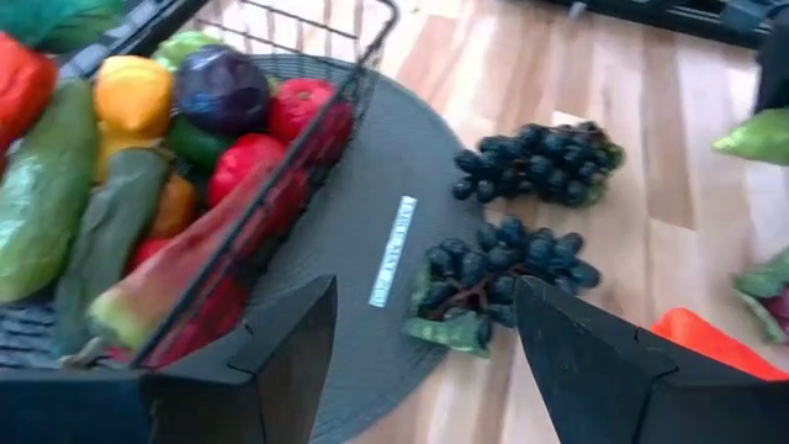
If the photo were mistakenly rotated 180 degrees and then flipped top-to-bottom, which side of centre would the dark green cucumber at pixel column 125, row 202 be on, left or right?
Right
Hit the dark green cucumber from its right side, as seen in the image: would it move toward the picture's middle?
No
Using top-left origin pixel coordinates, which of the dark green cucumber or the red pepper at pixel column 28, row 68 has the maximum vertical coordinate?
The dark green cucumber
